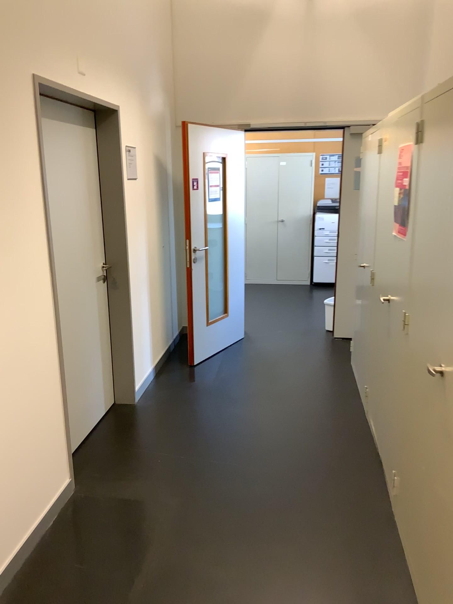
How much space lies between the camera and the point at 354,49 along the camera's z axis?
4.42 meters

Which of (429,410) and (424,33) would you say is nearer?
(429,410)

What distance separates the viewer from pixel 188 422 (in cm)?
334

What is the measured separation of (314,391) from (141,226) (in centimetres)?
179

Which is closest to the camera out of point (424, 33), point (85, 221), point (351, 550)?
point (351, 550)

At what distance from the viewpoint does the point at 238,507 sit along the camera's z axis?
247 cm

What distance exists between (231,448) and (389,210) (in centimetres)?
164

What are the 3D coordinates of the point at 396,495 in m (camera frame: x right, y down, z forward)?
(0.76, 0.89, 2.24)

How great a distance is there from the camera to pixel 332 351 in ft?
15.3

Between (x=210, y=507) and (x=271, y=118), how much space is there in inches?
136

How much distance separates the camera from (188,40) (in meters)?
4.57

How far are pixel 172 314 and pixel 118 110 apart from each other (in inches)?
85.6

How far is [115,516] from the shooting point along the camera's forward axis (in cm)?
241

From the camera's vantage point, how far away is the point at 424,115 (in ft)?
5.96

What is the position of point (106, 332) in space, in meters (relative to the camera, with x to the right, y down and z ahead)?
(-0.82, 0.26, 3.46)

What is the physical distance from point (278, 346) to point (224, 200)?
4.81 feet

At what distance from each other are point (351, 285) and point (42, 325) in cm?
316

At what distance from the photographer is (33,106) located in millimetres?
2062

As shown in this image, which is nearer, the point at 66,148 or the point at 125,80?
the point at 66,148

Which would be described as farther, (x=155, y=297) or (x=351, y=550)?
(x=155, y=297)

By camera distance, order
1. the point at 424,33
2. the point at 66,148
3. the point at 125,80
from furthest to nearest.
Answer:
the point at 424,33 > the point at 125,80 > the point at 66,148

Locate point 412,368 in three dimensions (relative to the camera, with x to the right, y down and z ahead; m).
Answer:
(0.75, 0.29, 2.01)

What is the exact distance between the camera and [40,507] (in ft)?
7.54
